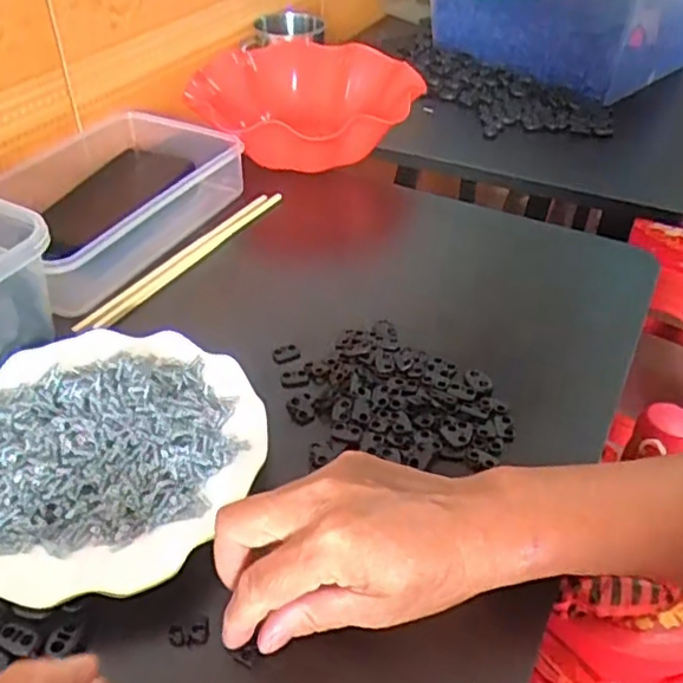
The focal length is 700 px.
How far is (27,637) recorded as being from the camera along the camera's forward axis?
0.325 meters

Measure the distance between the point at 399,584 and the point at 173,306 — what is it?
35.3 cm

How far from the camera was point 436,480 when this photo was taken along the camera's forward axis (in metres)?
0.333

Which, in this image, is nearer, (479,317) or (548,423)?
(548,423)

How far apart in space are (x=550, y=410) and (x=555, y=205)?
308mm

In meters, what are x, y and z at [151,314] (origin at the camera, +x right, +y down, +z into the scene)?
(-0.155, -0.022, 0.575)

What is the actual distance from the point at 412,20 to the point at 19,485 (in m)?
0.963

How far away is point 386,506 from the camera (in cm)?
30.5

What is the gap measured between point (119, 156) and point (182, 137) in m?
0.071

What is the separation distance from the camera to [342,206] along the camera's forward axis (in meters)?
0.681

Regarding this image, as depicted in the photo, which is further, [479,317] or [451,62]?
[451,62]

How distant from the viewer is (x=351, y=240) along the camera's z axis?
0.664 meters

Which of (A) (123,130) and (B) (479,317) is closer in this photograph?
(B) (479,317)

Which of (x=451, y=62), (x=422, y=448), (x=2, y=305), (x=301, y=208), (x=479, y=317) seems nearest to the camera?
(x=422, y=448)

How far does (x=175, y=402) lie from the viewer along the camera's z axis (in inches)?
16.12

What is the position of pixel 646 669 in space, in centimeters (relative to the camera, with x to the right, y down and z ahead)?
(32.5, 34.9, 74.9)

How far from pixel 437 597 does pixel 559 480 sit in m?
0.083

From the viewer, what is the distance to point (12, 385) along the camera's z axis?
433 millimetres

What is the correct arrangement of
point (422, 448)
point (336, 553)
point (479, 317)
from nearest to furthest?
point (336, 553) → point (422, 448) → point (479, 317)

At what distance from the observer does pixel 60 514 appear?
0.366 meters

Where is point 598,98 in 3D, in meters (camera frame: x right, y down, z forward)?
(0.304, -0.288, 0.833)

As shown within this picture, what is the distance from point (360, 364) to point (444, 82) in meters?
0.538

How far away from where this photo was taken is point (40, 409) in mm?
410
